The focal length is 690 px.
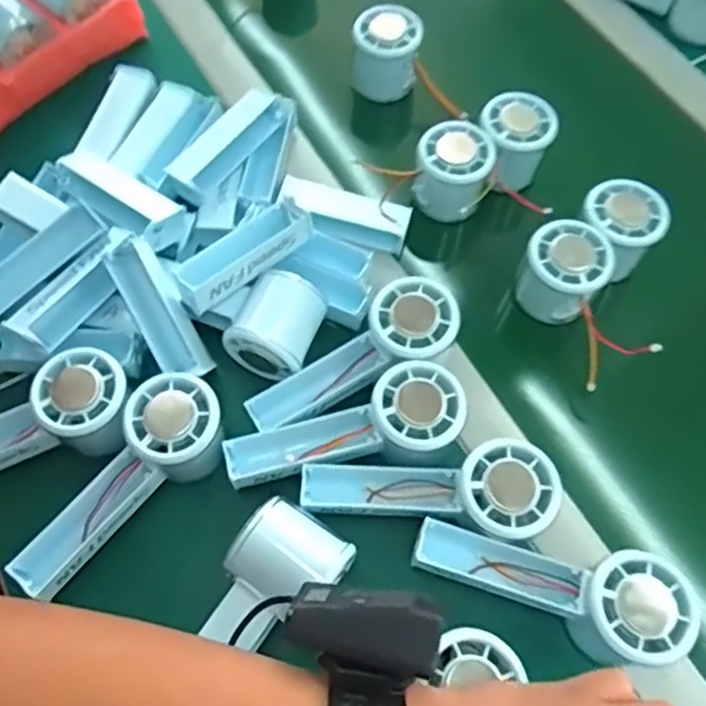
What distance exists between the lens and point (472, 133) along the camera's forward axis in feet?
1.73

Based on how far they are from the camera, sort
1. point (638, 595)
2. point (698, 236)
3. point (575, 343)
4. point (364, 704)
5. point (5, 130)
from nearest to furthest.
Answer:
point (364, 704)
point (638, 595)
point (5, 130)
point (698, 236)
point (575, 343)

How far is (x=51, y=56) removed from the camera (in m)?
0.57

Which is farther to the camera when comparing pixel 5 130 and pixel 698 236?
pixel 698 236

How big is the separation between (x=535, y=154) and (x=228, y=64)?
1.780 feet

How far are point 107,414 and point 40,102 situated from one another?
323 millimetres

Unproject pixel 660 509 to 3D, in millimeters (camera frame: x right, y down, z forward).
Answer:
(475, 241, 1095)

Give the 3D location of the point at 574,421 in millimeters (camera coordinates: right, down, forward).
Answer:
(361, 111, 1146)

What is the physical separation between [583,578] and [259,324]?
249mm

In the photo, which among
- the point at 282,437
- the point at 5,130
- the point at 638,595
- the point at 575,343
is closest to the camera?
the point at 638,595

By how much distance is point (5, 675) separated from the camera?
0.941ft

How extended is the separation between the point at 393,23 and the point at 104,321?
1.118 ft

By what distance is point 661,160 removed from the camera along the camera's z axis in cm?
102.0

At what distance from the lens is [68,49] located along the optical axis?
0.58 metres

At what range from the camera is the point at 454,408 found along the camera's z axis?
0.43m

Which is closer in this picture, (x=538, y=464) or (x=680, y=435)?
(x=538, y=464)

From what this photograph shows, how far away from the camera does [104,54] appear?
60.7cm

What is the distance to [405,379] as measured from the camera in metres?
0.43

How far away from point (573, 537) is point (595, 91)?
2.724ft

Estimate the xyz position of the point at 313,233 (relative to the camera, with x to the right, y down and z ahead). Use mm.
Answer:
(-28, -87, 494)

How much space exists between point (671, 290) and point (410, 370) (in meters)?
0.76

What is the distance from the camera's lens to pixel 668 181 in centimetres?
101.8

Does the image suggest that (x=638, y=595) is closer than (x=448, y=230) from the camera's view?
Yes
